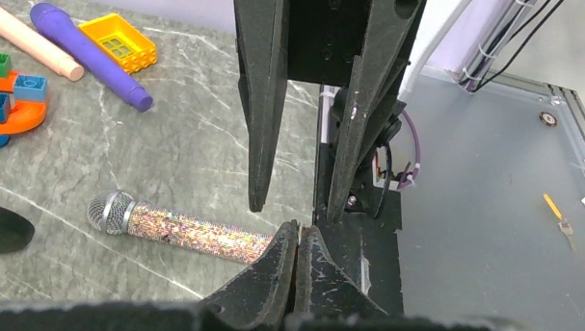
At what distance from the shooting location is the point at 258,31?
146 mm

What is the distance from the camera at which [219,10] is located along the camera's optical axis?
78.0cm

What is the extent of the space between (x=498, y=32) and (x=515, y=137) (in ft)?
0.633

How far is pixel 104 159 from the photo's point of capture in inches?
21.74

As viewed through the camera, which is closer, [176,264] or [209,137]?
[176,264]

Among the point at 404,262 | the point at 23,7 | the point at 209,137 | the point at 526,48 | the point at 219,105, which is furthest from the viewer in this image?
the point at 526,48

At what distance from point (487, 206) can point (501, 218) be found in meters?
0.028

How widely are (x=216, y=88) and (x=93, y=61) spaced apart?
17.5 centimetres

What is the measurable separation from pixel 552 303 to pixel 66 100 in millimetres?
730

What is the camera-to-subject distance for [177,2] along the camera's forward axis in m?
0.775

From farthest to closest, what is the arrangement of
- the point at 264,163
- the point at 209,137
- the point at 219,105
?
the point at 219,105
the point at 209,137
the point at 264,163

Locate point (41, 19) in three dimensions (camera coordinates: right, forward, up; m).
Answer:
(-0.364, 0.637, 0.212)

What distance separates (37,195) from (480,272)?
56.9 centimetres

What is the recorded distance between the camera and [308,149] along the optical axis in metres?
0.632

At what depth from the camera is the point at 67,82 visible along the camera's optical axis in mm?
620

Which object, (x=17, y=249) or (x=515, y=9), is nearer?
(x=17, y=249)

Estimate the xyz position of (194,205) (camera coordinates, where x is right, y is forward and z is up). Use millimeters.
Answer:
(-123, 534, -51)

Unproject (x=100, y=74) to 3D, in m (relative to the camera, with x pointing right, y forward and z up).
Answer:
(-0.272, 0.615, 0.129)

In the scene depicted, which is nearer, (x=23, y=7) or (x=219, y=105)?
(x=219, y=105)

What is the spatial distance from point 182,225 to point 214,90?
0.889ft

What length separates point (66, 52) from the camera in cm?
63.8

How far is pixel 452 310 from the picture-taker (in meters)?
0.506

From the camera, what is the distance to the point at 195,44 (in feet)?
2.393
